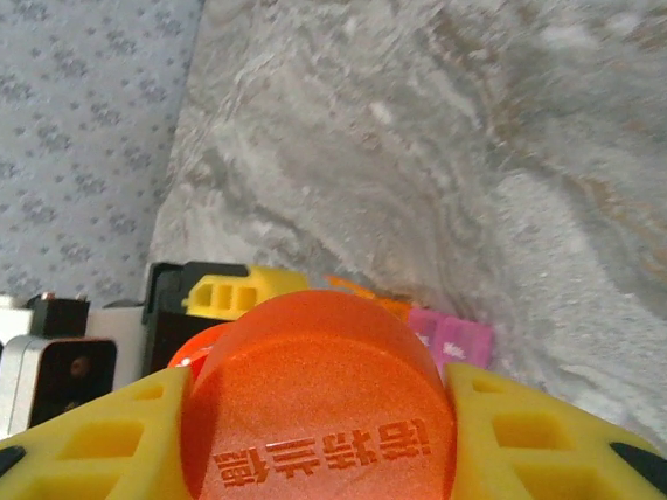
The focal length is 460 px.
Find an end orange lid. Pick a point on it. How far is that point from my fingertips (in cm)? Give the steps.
Where the fingertips would meet: pixel (313, 392), depth ≈ 9.3 cm
End orange lid: pixel (315, 401), depth ≈ 7.6 cm
Ahead = object depth - fingertip depth = 7.6 - 9.3 = -1.7 cm
Right of the fingertips ≈ 0.0 cm
Down from the fingertips ≈ -0.5 cm
Distance = sqrt(ahead^2 + right^2 + down^2) = sqrt((-1.7)^2 + 0.0^2 + (-0.5)^2) = 1.8 cm
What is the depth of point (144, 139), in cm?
77.9
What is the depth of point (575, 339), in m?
0.268
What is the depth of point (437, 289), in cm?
34.2
